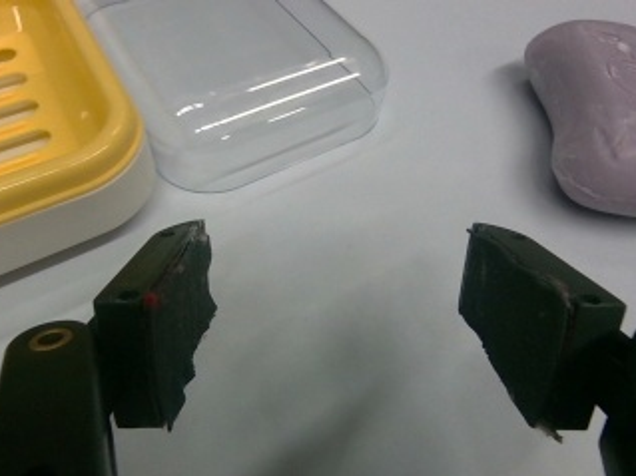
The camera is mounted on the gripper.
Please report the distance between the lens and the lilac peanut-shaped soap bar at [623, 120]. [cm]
14.4 cm.
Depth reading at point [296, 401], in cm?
11.5 cm.
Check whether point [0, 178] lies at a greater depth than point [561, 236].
No.
